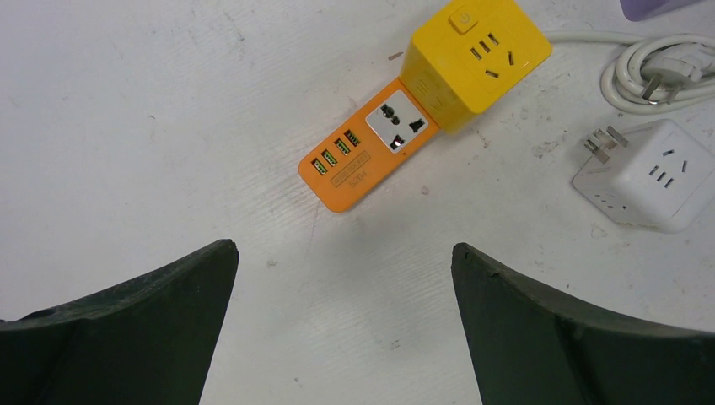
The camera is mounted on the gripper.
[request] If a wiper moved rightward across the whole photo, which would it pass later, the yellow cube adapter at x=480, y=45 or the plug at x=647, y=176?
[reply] the plug
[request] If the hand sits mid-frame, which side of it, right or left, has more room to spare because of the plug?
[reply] left
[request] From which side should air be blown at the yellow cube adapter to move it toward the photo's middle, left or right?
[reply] right
